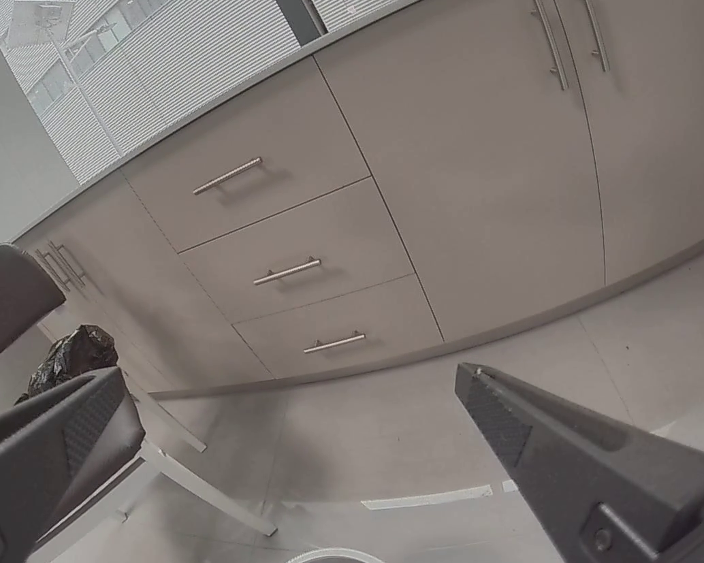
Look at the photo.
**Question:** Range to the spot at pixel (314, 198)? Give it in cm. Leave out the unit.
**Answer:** 60.3

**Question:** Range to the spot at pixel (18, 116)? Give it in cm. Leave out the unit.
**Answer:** 90.1

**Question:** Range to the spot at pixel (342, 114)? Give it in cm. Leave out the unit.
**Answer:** 50.5

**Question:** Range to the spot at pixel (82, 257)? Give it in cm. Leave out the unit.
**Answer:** 73.4

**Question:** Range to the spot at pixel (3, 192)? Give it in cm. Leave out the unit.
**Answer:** 85.2

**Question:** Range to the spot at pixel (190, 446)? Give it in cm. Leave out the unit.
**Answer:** 100.6

